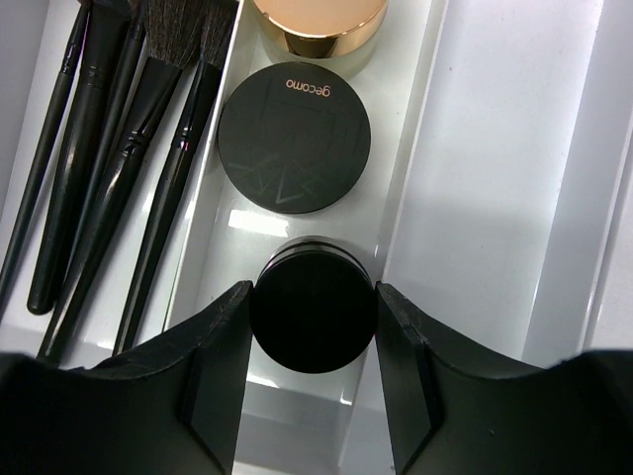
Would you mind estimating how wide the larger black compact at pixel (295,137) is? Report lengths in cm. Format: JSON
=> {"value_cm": 6.1}
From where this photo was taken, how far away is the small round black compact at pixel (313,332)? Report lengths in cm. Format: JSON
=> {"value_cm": 13.7}
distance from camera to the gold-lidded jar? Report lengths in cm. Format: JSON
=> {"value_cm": 14.0}
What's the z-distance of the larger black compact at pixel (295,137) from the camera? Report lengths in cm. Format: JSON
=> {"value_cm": 15.7}
